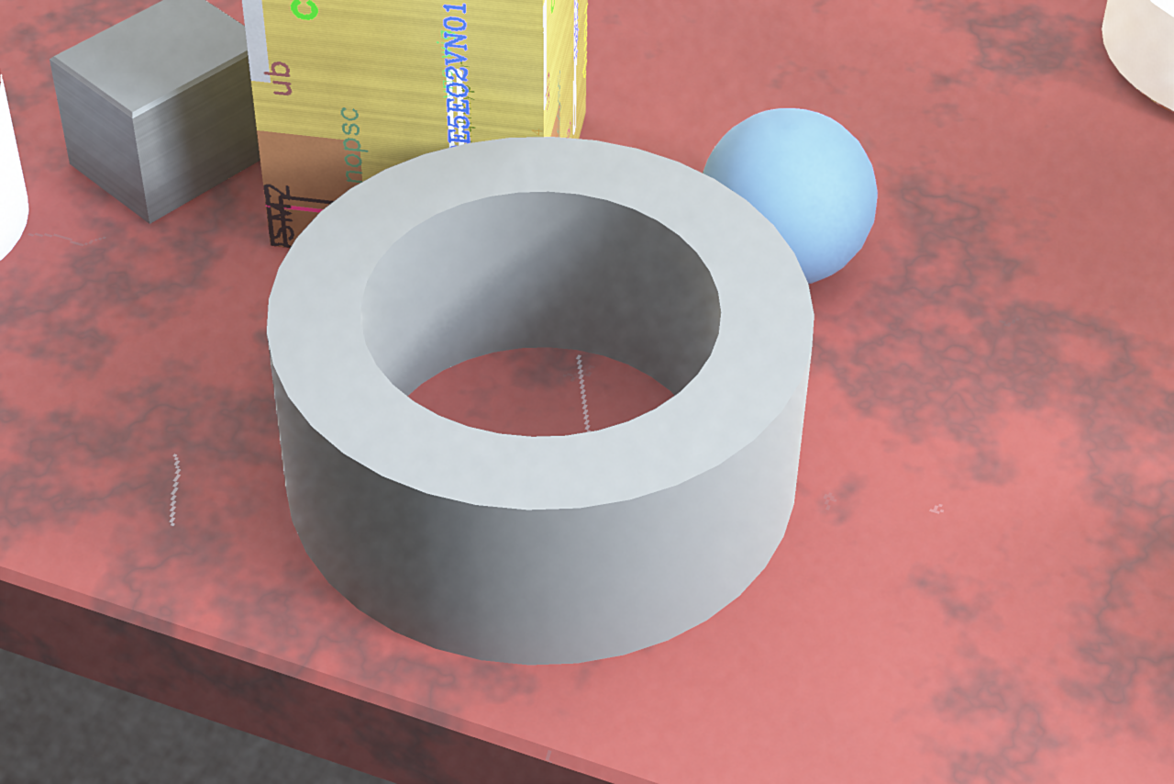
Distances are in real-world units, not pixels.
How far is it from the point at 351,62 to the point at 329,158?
30 mm

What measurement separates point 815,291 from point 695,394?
103 mm

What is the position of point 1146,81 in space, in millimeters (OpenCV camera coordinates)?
(149, -83, 598)

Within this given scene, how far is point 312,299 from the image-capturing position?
0.47m

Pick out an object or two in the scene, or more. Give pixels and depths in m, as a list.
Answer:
- ball (802, 184): 0.519 m

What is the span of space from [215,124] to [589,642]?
18.0 cm

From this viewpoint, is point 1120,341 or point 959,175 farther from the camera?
point 959,175

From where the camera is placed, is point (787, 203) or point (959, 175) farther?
point (959, 175)

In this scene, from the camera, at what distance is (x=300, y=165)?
1.762 ft

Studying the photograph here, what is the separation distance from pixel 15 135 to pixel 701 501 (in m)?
0.24

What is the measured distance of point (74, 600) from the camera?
47.8 cm

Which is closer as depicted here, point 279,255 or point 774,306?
point 774,306

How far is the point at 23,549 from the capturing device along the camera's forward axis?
0.49 meters

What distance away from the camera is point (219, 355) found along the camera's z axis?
53.0 cm

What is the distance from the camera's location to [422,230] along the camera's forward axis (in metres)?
0.49

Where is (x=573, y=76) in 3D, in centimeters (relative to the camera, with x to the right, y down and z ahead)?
(-0.3, -7.9, 56.2)

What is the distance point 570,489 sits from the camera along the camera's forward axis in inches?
17.15

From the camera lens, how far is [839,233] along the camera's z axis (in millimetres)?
525
